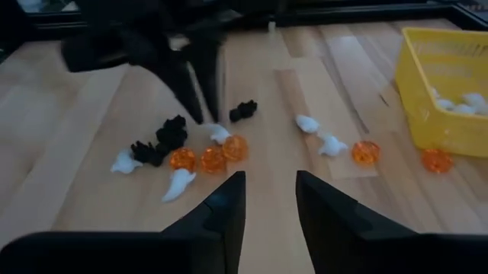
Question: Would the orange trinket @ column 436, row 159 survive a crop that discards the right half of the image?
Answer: No

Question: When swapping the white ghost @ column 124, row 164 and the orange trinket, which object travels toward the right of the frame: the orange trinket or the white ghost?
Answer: The white ghost

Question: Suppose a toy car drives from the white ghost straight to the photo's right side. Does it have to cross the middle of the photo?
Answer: Yes

